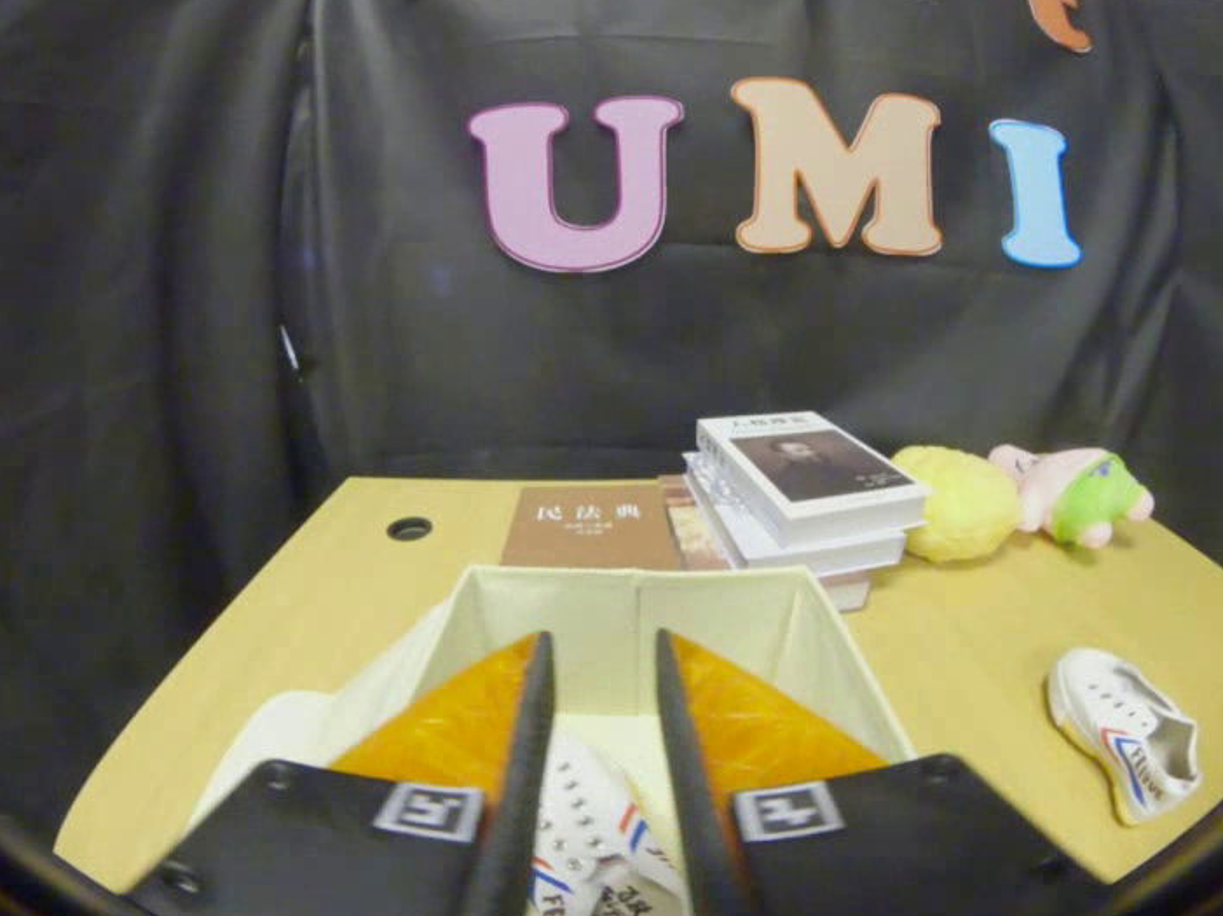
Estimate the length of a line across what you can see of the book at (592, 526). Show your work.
Real span ≈ 17.5 cm
Edges: (512, 526), (669, 526)
Span in pixels = 669 − 512 = 157 px
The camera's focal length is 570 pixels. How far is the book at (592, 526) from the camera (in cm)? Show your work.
Depth = focal length × real span ÷ span in pixels = 570 × 17.5 ÷ 157 = 63.5 cm
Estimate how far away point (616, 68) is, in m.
0.661
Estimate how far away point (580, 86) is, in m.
0.674
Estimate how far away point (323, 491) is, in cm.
91.0
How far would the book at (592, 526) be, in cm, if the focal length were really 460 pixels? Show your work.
Depth = focal length × real span ÷ span in pixels = 460 × 17.5 ÷ 157 = 51.3 cm
